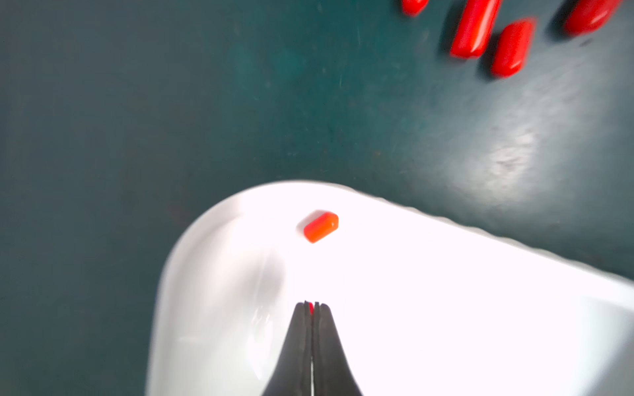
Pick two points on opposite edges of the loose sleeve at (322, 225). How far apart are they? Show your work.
Actual size ≈ 2.0 cm
Opposite edges: (305, 237), (337, 216)
Size in pixels = √((337 - 305)² + (237 - 216)²) = 38 px
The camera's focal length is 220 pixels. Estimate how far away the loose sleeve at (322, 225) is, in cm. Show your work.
Depth = focal length × actual size / size in pixels = 220 × 2.0 / 38 = 11.6 cm
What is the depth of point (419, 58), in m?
0.106
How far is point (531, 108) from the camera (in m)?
0.103
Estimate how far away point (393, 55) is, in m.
0.107
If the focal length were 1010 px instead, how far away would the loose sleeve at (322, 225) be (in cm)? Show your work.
Depth = focal length × actual size / size in pixels = 1010 × 2.0 / 38 = 53.2 cm
